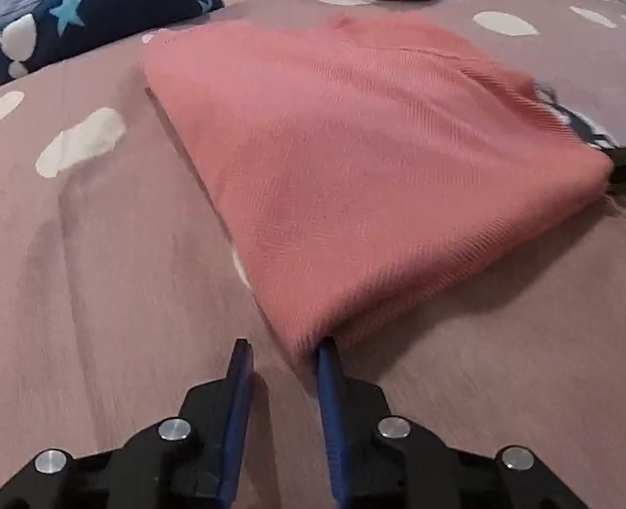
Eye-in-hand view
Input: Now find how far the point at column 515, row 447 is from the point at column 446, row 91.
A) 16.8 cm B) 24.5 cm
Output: A
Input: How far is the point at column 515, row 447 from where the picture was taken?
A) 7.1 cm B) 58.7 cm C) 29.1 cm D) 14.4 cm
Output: A
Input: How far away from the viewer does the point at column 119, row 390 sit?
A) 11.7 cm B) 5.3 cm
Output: A
